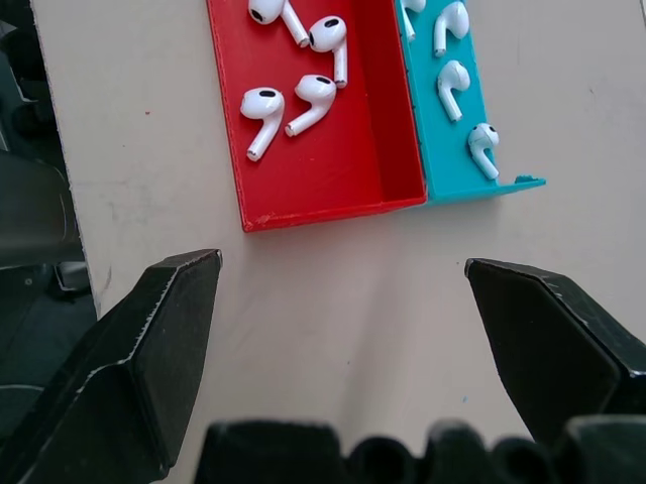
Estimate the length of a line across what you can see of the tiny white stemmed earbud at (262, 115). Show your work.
Real span ≈ 2.7 cm
Opposite edges: (262, 88), (262, 154)
Span in the image = 154 - 88 = 66 px
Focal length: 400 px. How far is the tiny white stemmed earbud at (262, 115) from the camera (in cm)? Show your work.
Distance from the camera = focal length · real span / span in the image = 400 · 2.7 / 66 = 16.4 cm
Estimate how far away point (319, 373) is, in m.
0.17
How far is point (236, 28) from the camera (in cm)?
17.2
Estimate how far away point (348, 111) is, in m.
0.19
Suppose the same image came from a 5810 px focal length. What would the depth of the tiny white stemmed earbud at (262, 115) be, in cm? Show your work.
Distance from the camera = focal length · real span / span in the image = 5810 · 2.7 / 66 = 237.7 cm
